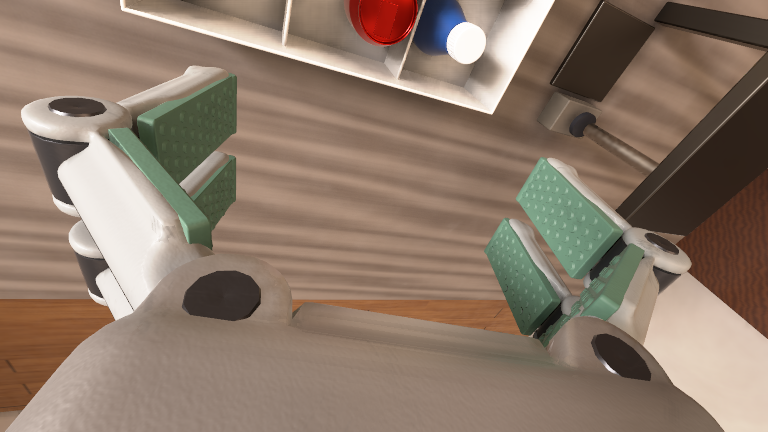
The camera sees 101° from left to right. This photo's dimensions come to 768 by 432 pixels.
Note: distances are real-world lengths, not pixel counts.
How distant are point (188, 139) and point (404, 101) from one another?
308 millimetres

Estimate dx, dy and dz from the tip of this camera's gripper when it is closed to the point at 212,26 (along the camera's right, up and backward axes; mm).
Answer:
(-124, 122, -104)

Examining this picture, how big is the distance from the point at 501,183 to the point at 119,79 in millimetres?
463

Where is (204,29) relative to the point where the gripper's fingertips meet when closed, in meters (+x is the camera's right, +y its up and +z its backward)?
(-0.124, 0.114, -0.093)

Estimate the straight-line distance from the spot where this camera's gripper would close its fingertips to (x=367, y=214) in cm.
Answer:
33.2

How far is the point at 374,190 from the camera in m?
0.434

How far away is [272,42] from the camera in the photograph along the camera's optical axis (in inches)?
9.89

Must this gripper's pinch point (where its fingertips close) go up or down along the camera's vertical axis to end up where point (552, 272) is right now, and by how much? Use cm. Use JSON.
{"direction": "down", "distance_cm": 3.5}

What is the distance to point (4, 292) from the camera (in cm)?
40.3

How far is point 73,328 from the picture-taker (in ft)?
5.086

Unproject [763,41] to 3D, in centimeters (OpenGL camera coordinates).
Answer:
(33.5, 15.4, -28.3)

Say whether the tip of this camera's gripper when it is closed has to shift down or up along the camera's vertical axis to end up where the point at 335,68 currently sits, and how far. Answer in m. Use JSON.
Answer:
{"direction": "up", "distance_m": 0.103}

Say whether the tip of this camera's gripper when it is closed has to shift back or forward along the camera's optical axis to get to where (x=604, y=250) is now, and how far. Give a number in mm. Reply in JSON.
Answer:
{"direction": "back", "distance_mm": 37}

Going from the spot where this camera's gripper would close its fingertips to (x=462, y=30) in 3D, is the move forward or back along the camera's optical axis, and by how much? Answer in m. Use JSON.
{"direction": "forward", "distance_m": 0.120}

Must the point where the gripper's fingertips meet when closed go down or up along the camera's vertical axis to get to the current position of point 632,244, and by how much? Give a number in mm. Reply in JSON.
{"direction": "down", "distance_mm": 22}

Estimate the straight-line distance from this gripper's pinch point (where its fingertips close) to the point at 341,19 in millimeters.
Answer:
236

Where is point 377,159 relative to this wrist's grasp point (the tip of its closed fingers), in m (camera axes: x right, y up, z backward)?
(-0.008, 0.056, -0.275)

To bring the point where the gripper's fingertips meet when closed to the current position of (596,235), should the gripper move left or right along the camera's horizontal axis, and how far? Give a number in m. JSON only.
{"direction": "right", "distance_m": 0.061}

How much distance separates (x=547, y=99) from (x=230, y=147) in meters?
0.385

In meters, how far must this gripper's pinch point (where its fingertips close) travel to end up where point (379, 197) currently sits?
0.316
